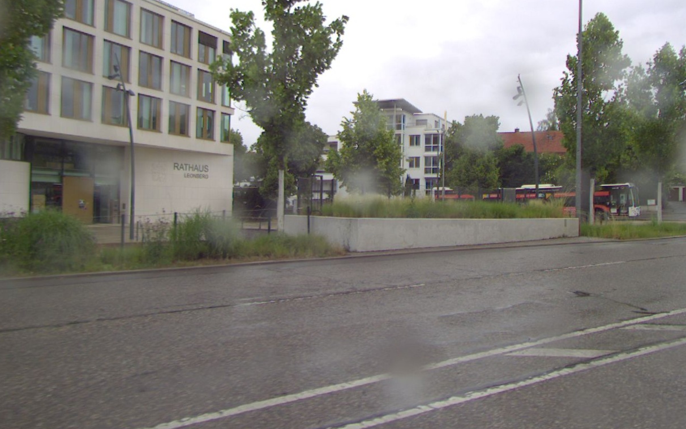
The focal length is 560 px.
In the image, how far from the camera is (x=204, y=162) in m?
51.0

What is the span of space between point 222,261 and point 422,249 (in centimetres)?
492

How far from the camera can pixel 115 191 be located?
4579 centimetres

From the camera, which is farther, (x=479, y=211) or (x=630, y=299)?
(x=479, y=211)

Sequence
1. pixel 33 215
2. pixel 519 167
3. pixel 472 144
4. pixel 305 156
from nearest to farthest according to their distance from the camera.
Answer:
pixel 33 215 → pixel 472 144 → pixel 519 167 → pixel 305 156

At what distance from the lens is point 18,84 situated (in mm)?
9920

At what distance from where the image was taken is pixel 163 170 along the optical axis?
157ft

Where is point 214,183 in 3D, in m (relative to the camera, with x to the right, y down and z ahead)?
(-12.00, -2.87, 52.04)

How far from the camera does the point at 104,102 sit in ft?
134

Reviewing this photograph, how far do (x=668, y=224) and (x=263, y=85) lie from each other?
59.7 feet

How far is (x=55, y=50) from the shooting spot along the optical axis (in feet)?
121

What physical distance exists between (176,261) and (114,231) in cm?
250

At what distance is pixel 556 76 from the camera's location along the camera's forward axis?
69.7 ft

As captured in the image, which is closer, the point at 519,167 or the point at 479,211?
the point at 479,211

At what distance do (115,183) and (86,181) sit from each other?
274 centimetres

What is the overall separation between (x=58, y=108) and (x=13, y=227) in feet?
104

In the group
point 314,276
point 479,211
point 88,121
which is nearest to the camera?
point 314,276

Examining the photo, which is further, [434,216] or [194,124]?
[194,124]

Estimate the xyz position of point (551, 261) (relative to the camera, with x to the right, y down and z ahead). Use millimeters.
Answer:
(4362, 932, 11736)

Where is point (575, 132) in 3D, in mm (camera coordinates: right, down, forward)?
(8178, -2765, 19485)

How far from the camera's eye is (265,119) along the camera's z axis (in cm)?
1226

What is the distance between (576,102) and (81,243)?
16477mm

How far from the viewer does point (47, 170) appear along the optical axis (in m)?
40.8
